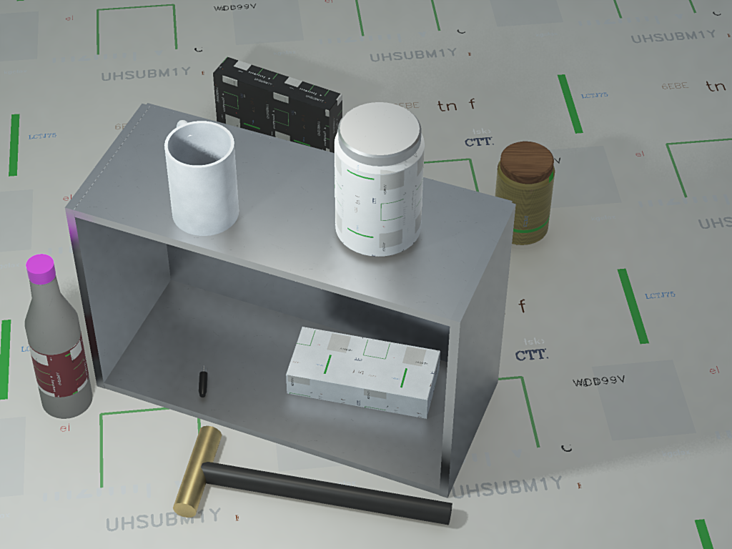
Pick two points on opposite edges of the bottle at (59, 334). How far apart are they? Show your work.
Physical span: about 5.9 cm
Endpoints: (28, 341), (80, 330)
Apparent span = sqrt((80 - 28)^2 + (341 - 330)^2) = 53 px
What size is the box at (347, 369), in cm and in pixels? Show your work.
Physical span: about 17.1 cm
Endpoints: (291, 359), (434, 385)
Apparent span = sqrt((434 - 291)^2 + (385 - 359)^2) = 145 px
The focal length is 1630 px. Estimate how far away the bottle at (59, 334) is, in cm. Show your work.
Distance from the camera = focal length * physical span / apparent span = 1630 * 5.9 / 53 = 181.5 cm
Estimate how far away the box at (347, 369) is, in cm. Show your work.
Distance from the camera = focal length * physical span / apparent span = 1630 * 17.1 / 145 = 192.2 cm
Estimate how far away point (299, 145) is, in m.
1.798
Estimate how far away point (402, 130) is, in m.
1.604
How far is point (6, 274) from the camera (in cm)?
206.8
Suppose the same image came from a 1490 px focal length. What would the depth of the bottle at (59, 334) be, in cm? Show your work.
Distance from the camera = focal length * physical span / apparent span = 1490 * 5.9 / 53 = 165.9 cm
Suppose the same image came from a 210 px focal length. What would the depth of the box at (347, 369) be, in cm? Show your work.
Distance from the camera = focal length * physical span / apparent span = 210 * 17.1 / 145 = 24.8 cm
